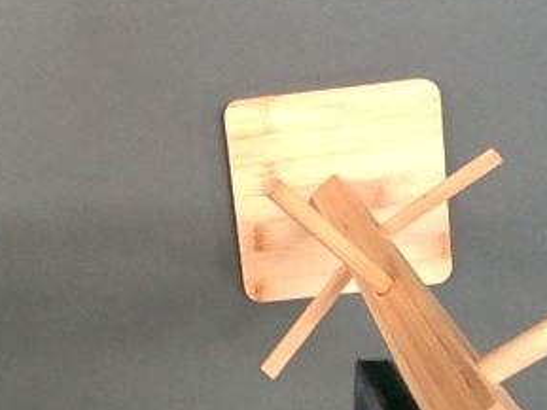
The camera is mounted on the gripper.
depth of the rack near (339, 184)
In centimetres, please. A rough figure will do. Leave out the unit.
56
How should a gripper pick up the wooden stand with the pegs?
Grip it firmly around the thick central post and lift it slowly upright, keeping clear of the pegs.
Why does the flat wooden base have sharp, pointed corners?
Its corners aren't sharp; they are rounded.
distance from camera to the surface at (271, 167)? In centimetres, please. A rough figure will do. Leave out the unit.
56
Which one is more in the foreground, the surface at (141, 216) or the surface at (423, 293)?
surface at (423, 293)
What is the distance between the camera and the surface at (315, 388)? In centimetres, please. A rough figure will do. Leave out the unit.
62
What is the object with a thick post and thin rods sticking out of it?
A wooden peg stand, like a mug tree
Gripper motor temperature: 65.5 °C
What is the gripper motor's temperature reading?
65.5 °C
